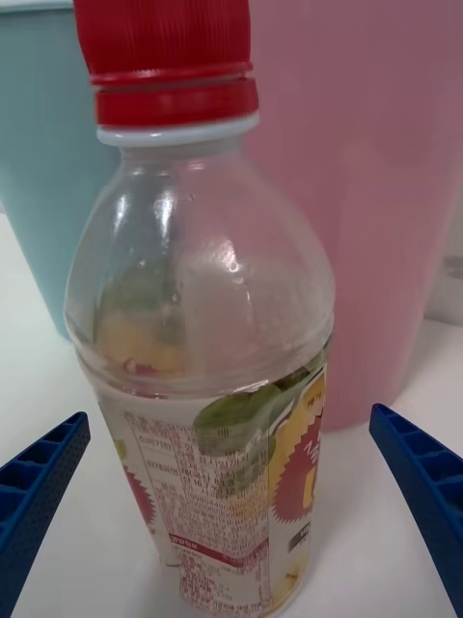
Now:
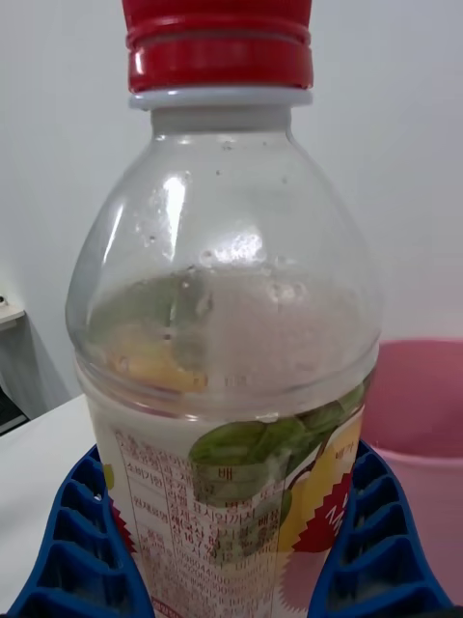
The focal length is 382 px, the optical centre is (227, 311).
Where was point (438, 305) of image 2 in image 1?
out of view
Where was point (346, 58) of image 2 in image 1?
out of view
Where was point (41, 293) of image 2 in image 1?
out of view
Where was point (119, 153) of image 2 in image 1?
out of view
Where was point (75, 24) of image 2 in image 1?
out of view
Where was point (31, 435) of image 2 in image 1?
out of view
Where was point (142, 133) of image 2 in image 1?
out of view
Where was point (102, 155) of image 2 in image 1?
out of view
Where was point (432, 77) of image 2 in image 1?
out of view
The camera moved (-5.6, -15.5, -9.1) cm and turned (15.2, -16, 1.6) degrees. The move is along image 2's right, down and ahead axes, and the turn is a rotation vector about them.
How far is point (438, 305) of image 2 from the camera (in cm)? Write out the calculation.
Match in image 1: out of view, so can't triangulate
Estimated depth ≈ 33.5 cm
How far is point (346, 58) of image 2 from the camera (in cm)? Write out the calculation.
Match in image 1: out of view, so can't triangulate
Estimated depth ≈ 31.6 cm
